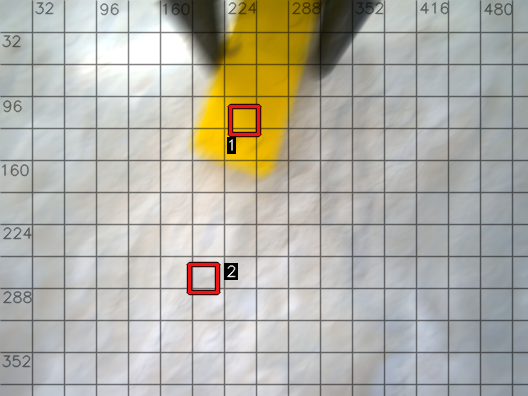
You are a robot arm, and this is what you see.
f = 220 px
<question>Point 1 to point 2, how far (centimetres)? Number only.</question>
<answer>6.0</answer>
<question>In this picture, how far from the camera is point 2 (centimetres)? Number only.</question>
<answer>9.0</answer>
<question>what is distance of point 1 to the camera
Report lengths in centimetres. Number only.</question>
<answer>7.9</answer>
